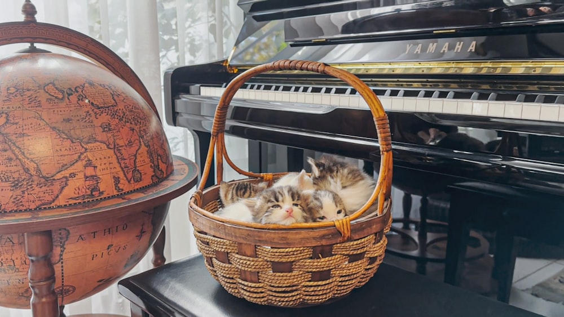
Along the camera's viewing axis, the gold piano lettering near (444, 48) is 138cm out.
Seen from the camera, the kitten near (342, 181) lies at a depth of 122cm.
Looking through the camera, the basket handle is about 112cm away.
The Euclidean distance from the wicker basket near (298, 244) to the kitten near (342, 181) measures 24cm.
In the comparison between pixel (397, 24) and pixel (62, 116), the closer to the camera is pixel (62, 116).
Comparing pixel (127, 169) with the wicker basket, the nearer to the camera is the wicker basket.
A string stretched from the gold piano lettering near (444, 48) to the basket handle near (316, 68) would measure 40cm.
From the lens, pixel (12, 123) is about 112cm away.
